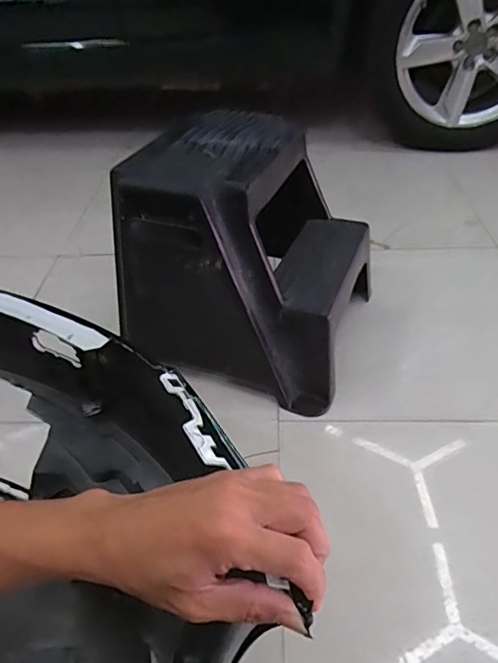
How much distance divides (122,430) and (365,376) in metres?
0.564

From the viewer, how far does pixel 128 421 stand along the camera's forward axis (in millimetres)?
619

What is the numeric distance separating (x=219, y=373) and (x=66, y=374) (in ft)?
1.100

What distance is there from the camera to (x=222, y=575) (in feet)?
0.889

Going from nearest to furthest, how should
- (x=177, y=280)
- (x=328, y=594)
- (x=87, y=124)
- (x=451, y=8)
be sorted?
(x=328, y=594) → (x=177, y=280) → (x=451, y=8) → (x=87, y=124)

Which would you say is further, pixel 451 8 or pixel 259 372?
pixel 451 8

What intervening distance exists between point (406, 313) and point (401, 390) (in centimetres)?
27.4

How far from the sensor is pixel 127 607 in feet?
2.122

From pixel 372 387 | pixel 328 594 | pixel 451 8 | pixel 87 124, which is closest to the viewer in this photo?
pixel 328 594

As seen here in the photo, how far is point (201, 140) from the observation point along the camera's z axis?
94.7cm

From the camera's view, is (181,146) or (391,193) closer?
(181,146)

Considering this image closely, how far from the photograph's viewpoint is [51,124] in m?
2.104

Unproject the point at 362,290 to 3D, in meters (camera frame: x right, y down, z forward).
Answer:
(0.270, -0.096, 1.211)

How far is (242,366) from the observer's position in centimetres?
94.1

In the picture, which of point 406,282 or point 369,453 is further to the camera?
point 406,282

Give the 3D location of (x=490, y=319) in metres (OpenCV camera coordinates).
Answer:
(0.545, -0.026, 1.153)

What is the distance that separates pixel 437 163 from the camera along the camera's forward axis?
1838 millimetres

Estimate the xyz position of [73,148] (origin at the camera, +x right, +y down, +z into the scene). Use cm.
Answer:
(-72.0, -75.0, 209.5)

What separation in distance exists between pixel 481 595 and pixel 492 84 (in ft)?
5.638

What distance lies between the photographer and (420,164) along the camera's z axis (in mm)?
1859

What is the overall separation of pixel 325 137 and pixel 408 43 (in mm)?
453

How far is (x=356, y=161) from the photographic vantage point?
1.911m

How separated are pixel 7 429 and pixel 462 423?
850mm
